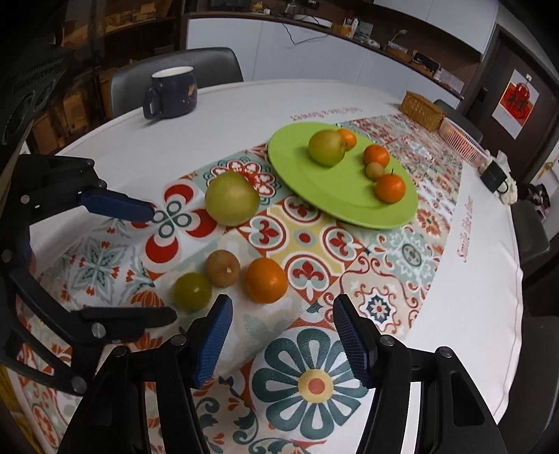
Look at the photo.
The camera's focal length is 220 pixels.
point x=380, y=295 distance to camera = 0.188m
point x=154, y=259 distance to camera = 0.166m
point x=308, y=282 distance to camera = 0.182m
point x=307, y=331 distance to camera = 0.158m
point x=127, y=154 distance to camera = 0.235m
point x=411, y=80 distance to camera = 1.146m
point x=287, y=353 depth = 0.147m
